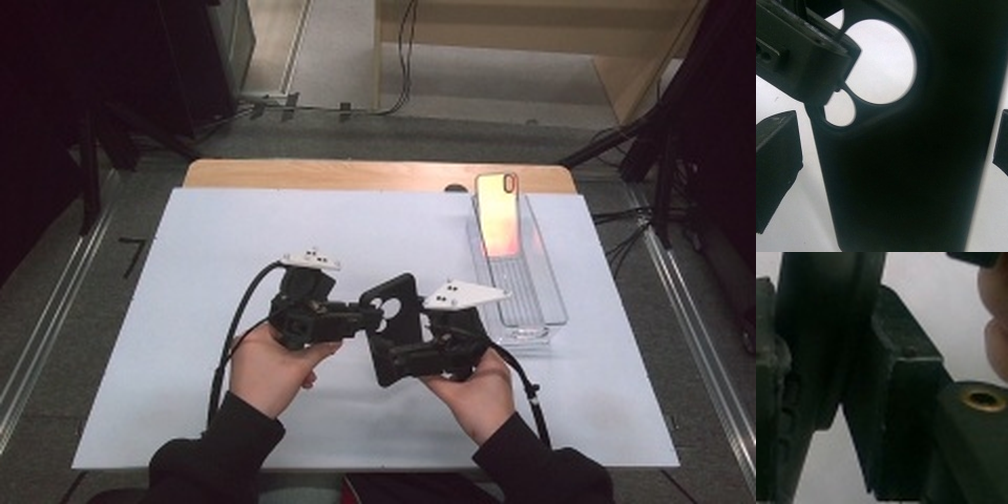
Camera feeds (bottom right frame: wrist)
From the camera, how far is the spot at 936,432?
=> Its depth is about 79 mm.
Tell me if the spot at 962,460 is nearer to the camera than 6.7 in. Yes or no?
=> yes
